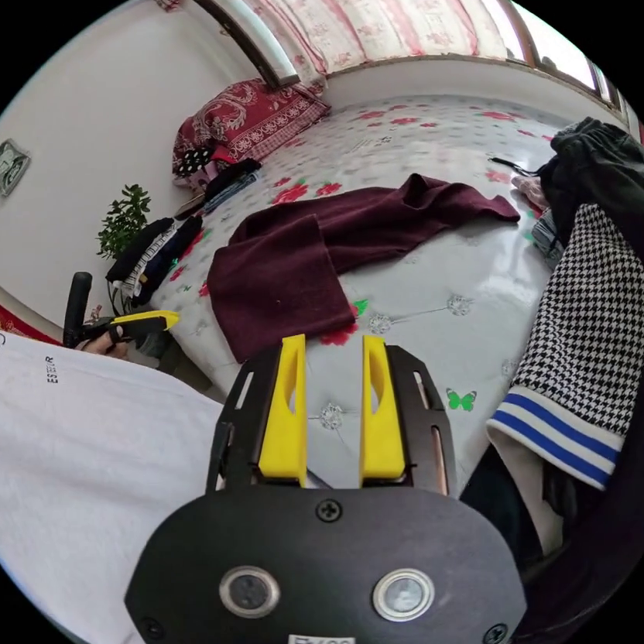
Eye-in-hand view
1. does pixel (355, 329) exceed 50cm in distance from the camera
No.
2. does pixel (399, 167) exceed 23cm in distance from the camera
Yes.
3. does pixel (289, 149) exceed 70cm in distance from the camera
Yes.
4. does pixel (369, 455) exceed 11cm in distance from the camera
No.
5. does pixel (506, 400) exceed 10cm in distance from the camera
Yes.
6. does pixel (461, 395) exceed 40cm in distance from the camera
No.
